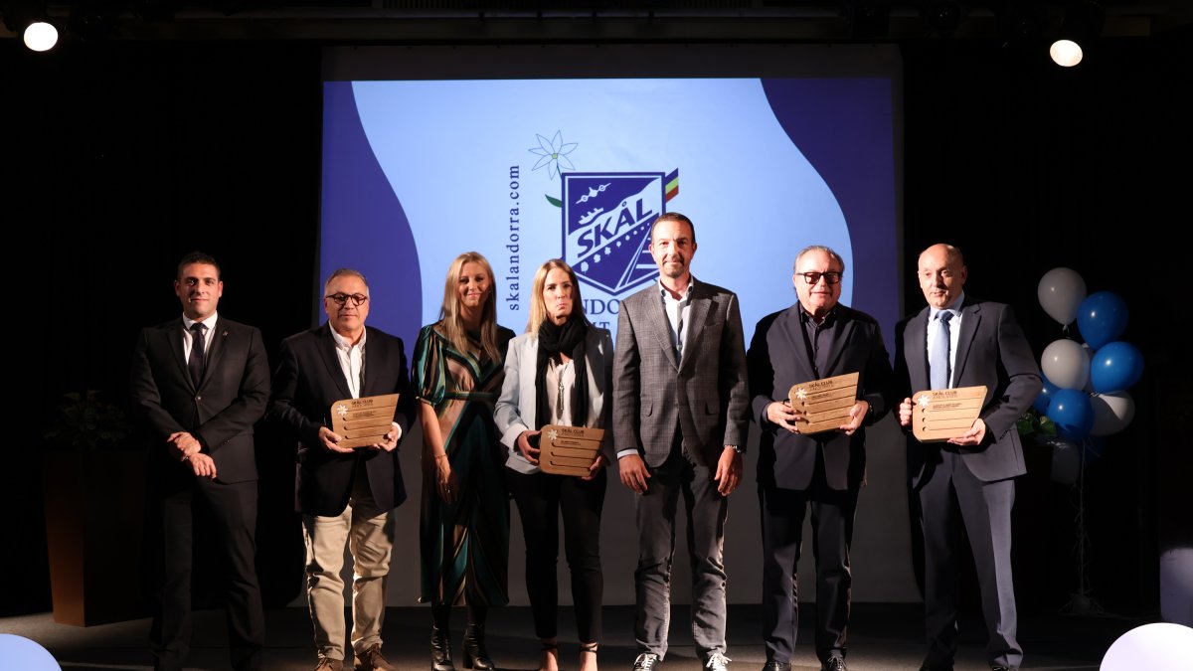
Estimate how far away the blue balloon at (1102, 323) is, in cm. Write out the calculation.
Endpoints: (1097, 291), (1097, 349)
Real span ≈ 30.9 cm
Span in the image = 349 − 291 = 58 px
Focal length ≈ 1080 px
Distance = focal length × real span / span in the image = 1080 × 30.9 / 58 = 575.4 cm
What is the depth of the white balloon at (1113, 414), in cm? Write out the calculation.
Endpoints: (1112, 393), (1112, 435)
Real span ≈ 22.5 cm
Span in the image = 435 − 393 = 42 px
Distance = focal length × real span / span in the image = 1080 × 22.5 / 42 = 578.6 cm
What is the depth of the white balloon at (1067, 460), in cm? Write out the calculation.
Endpoints: (1066, 441), (1064, 485)
Real span ≈ 23.7 cm
Span in the image = √((1066 − 1064)² + (485 − 441)²) = 44 px
Distance = focal length × real span / span in the image = 1080 × 23.7 / 44 = 581.7 cm
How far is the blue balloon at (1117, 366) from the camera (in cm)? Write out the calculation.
Endpoints: (1090, 366), (1144, 366)
Real span ≈ 28.2 cm
Span in the image = 1144 − 1090 = 54 px
Distance = focal length × real span / span in the image = 1080 × 28.2 / 54 = 564.0 cm
